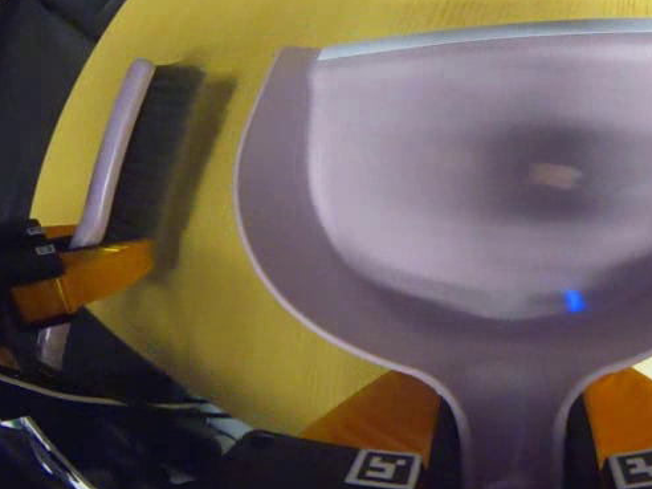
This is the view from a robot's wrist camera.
The z-distance from the camera to the surface at (487, 168) is 16.3 cm.
The depth of the surface at (333, 313) is 15.1 cm.
The range from the camera to the surface at (487, 125) is 16.0 cm.
The camera is separated from the surface at (514, 244) by 15.6 cm.
From the camera's viewpoint, the closer of the surface at (516, 57) and the surface at (325, 163) is the surface at (516, 57).
The straight-line distance between the surface at (487, 168) and the surface at (333, 313) is 9.1 cm.
